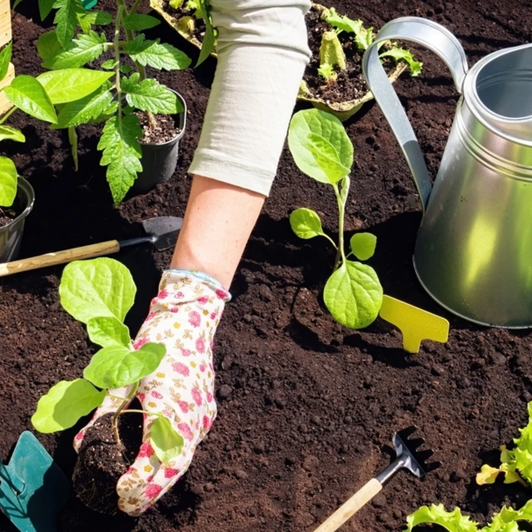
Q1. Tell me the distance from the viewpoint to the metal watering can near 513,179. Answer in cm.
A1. 112.7 centimeters.

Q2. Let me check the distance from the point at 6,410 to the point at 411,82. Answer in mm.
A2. 553 millimeters.

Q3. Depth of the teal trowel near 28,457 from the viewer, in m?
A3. 1.130 meters.

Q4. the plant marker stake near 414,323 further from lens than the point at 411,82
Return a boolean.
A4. False

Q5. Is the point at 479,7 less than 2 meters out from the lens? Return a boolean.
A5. True

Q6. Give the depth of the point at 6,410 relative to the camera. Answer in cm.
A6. 117.8 centimeters.

